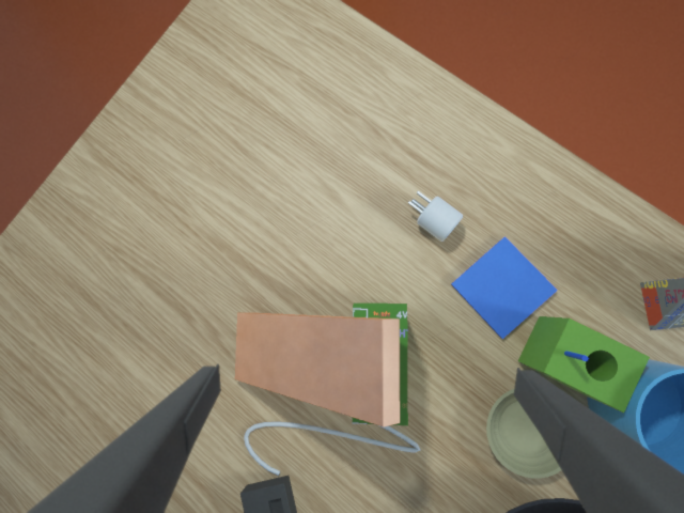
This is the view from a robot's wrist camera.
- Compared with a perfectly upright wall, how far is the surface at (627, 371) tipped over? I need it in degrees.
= 90
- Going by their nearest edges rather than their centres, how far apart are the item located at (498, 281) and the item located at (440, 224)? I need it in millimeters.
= 36
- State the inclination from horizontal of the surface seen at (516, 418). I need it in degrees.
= 0
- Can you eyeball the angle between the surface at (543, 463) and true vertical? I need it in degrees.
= 45
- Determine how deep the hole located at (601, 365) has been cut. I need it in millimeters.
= 46
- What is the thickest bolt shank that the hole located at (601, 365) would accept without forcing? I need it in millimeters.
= 24
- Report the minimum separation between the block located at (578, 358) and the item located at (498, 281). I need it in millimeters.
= 8
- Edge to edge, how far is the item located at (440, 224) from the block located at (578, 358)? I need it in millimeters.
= 114
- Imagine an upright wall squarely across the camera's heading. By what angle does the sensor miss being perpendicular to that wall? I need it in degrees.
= 9
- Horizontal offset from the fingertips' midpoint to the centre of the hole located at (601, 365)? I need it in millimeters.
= 173
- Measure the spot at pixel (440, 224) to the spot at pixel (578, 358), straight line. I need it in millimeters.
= 154
